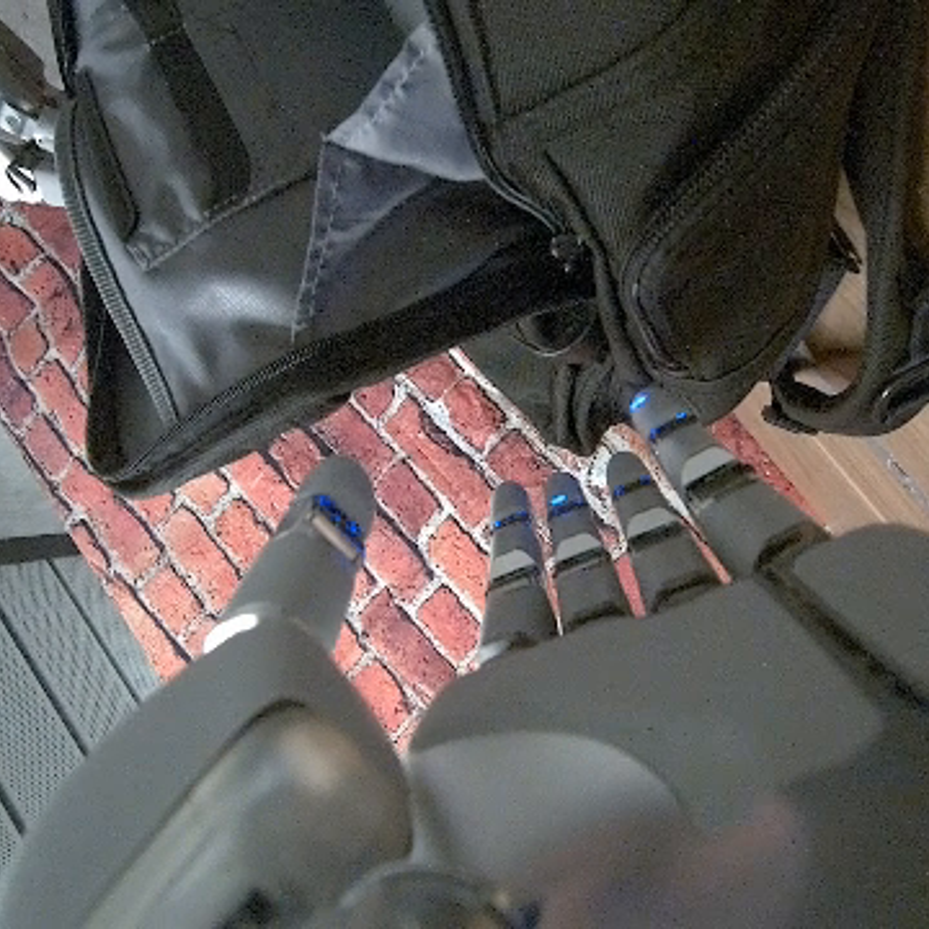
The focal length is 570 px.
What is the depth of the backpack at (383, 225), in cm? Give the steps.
Real size ~ 29.1 cm
Edges: (82, 248), (908, 186)
Size in pixels = sqrt((908 - 82)**2 + (248 - 186)**2) = 828 px
Distance from the camera = focal length * real size / size in pixels = 570 * 29.1 / 828 = 20.0 cm
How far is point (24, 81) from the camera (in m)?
0.295
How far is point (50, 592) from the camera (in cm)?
158.8
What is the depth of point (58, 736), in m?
1.380
